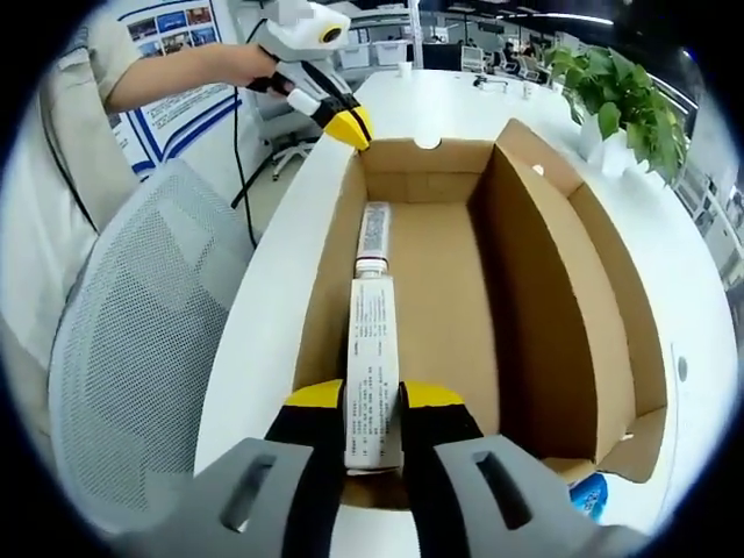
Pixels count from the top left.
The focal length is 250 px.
To grasp the carton, the gripper must open about 1 inch.
The distance between the lens and the open box is 5 inches.
Relative to the camera, the carton sits at a depth of 5 inches.
